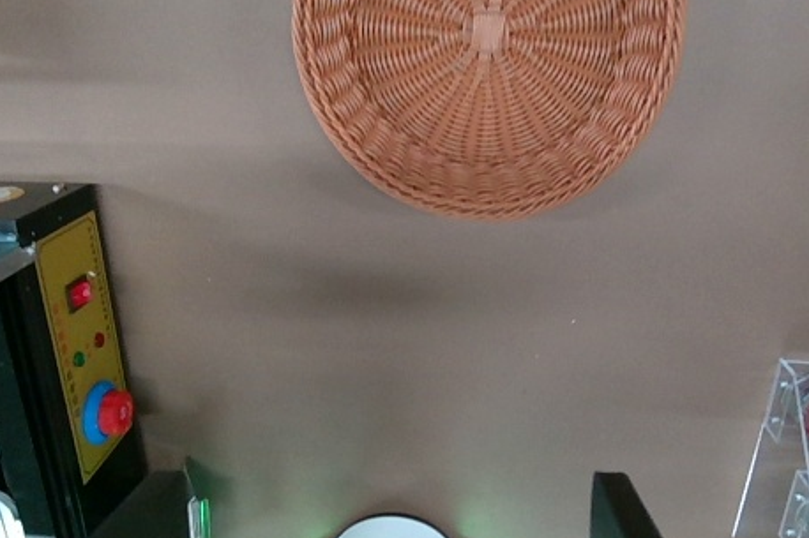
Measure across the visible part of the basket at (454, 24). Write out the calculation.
Physical size ≈ 28.8 cm
Edge pixels: (294, 24), (682, 24)
Size in pixels = 682 − 294 = 388 px
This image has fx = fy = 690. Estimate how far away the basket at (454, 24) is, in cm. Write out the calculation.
Depth = focal length × physical size ÷ size in pixels = 690 × 28.8 ÷ 388 = 51.2 cm
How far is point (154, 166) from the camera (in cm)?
61.4
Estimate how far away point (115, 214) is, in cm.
63.2
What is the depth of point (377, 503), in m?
0.744
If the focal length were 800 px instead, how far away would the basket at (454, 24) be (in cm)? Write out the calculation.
Depth = focal length × physical size ÷ size in pixels = 800 × 28.8 ÷ 388 = 59.4 cm
